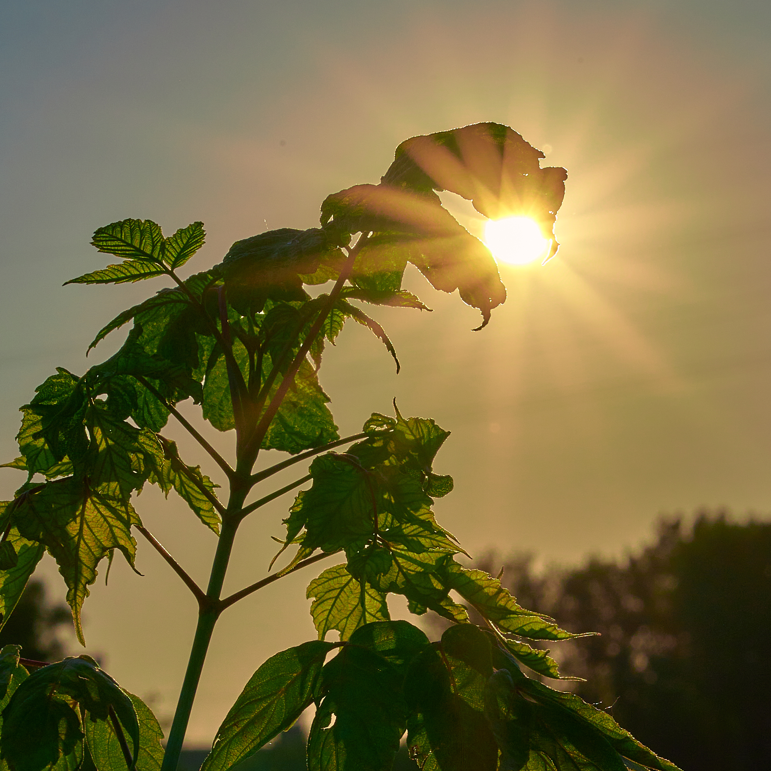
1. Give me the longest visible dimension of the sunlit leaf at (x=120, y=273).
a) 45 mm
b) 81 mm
a)
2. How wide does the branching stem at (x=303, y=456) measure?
2 mm.
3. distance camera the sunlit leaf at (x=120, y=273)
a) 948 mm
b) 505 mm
b)
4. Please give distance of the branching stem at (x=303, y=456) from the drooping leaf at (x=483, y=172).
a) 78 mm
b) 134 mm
b)
